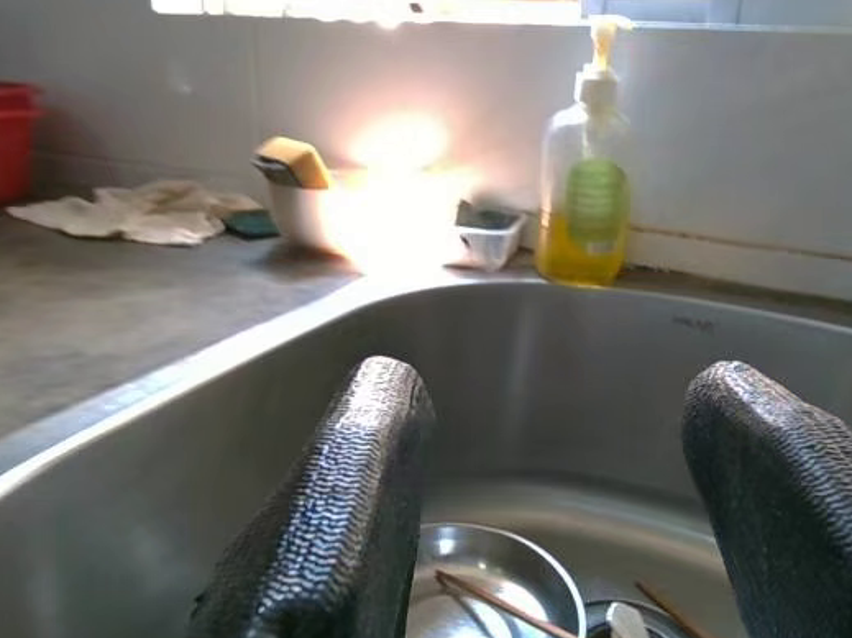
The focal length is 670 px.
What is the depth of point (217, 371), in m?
0.33
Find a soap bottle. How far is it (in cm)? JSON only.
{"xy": [585, 215], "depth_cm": 49.8}
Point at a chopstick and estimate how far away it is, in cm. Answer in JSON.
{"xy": [445, 579], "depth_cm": 47.0}
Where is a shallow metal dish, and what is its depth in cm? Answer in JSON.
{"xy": [504, 563], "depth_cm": 48.0}
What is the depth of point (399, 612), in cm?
7.2
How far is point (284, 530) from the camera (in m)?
0.06
